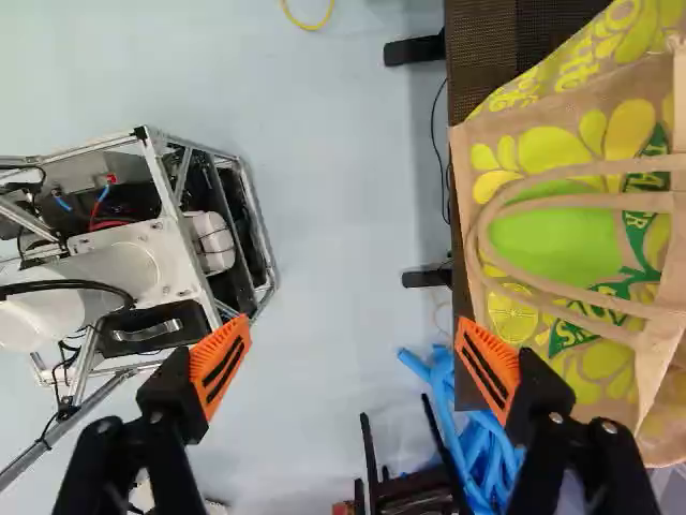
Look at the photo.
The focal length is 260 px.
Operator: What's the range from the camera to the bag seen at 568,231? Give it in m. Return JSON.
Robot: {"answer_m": 0.340}
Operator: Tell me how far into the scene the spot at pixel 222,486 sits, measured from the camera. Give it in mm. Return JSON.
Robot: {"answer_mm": 1465}
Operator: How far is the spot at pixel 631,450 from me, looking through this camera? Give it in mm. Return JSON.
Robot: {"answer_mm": 89}
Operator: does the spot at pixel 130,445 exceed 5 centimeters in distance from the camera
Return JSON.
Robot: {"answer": true}
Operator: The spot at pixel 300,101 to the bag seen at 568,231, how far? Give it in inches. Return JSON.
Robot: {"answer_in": 36.5}
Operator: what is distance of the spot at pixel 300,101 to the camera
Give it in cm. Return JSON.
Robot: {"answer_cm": 91.4}
